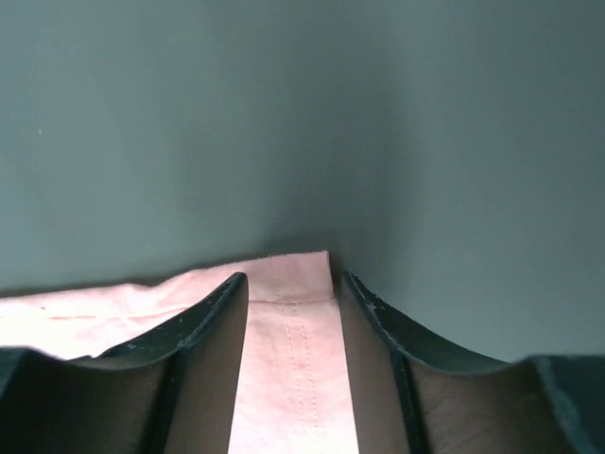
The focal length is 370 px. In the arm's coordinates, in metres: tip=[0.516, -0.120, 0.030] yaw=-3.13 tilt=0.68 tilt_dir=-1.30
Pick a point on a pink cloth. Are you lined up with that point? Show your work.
Pink cloth: pixel (293, 401)
Going straight down, the gripper lands at: (295, 276)
Error right in the picture ~ -0.001 m
Error up in the picture ~ -0.062 m
Picture right, in the arm's axes = (cos(yaw), sin(yaw)) = (cos(-3.13), sin(-3.13)) = (-1.000, -0.012)
Picture up, in the arm's axes = (-sin(yaw), cos(yaw)) = (0.012, -1.000)
Move = error right * picture right + error up * picture up = -0.001 * (-1.000, -0.012) + (-0.062) * (0.012, -1.000) = (0.000, 0.062) m
New position = tip + move = (0.516, -0.120) + (0.000, 0.062) = (0.516, -0.058) m
Distance to move = sqrt(0.000**2 + 0.062**2) = 0.062 m
Lined up (within 0.02 m)? 0.062 >= 0.02, so no
